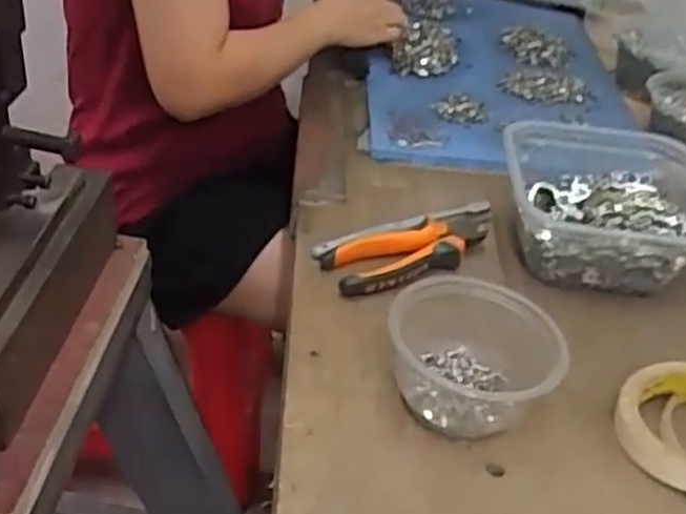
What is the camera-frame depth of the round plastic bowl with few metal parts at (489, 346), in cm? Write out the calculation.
Edges: (393, 356), (570, 356)
True size across the view ≈ 12.3 cm
Size in the image = 570 − 393 = 177 px
Focal length ≈ 790 px
Distance from the camera = focal length × true size / size in the image = 790 × 12.3 / 177 = 54.9 cm
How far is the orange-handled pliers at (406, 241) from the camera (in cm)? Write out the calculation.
Edges: (320, 267), (491, 217)
True size across the view ≈ 15.1 cm
Size in the image = √((491 − 320)² + (267 − 217)²) = 178 px
Distance from the camera = focal length × true size / size in the image = 790 × 15.1 / 178 = 67.0 cm
